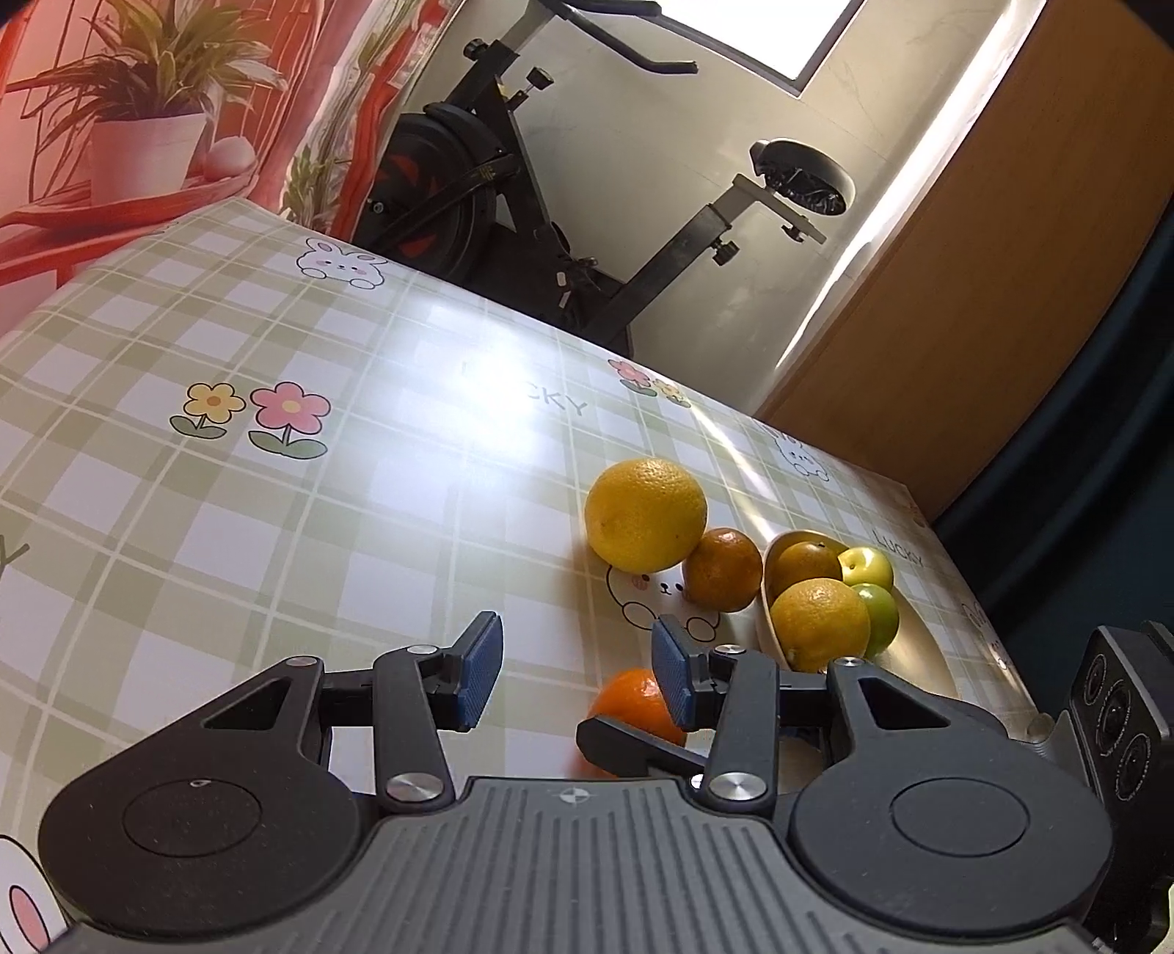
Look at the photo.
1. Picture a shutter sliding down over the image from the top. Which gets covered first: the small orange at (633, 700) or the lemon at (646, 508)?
The lemon
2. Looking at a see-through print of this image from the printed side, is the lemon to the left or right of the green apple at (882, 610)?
Left
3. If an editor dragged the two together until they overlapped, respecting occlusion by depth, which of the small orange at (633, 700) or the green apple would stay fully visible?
The small orange
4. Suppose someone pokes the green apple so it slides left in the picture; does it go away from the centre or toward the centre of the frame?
Toward the centre
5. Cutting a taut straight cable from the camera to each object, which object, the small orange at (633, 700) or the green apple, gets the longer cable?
The green apple
